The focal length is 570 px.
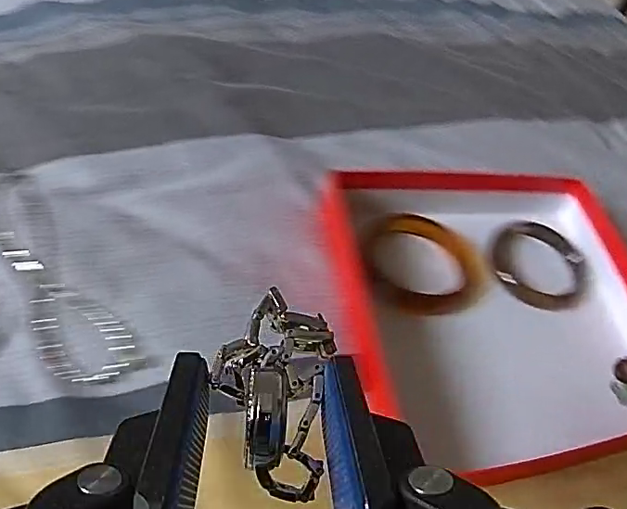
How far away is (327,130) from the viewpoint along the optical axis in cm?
44.1

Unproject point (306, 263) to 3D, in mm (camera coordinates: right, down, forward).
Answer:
(-4, 6, 350)

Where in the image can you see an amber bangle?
(424, 264)

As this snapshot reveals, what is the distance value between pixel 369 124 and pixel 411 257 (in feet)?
0.440

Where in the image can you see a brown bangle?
[540, 264]

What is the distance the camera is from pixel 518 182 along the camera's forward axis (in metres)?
0.399

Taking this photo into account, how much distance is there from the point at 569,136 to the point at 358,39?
23.2cm

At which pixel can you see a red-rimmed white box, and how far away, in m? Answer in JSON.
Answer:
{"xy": [515, 470], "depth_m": 0.253}

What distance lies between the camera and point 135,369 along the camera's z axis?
0.925 feet

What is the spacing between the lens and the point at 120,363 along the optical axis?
282 mm

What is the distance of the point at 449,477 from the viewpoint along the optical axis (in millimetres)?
81

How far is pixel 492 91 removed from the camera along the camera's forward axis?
529mm

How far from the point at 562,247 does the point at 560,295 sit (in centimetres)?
4.9

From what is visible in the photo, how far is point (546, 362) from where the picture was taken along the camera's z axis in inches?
13.30

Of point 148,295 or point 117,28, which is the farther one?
point 117,28

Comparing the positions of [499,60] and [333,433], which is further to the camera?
[499,60]

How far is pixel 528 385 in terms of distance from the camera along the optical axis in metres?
0.325

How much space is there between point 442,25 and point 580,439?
19.11 inches

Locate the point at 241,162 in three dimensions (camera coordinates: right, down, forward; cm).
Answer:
(-5.0, -6.4, 39.4)

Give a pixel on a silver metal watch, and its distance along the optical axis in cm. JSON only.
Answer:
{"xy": [274, 400], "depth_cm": 10.9}

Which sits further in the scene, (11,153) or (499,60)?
(499,60)
